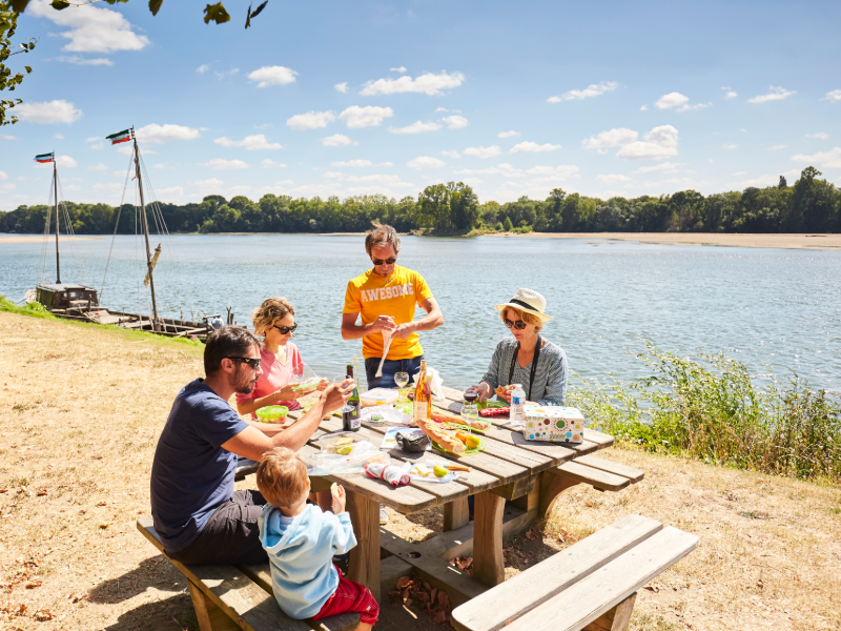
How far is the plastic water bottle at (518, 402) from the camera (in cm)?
365.2
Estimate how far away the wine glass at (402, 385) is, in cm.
397.7
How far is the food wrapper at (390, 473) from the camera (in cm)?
274.6
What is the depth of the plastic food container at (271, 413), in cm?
348.2
